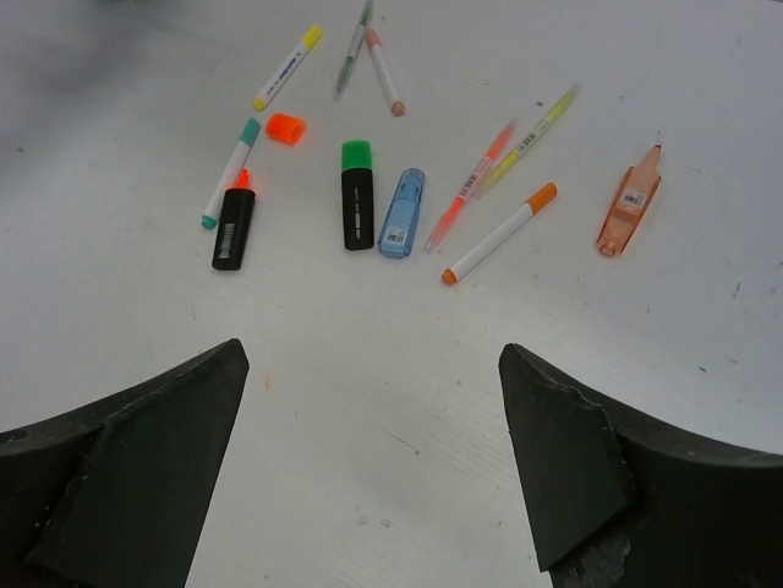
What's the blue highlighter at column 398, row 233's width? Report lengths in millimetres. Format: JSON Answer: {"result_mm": 25}
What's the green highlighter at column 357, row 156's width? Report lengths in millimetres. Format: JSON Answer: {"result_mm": 25}
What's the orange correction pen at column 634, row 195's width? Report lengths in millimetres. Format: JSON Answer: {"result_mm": 25}
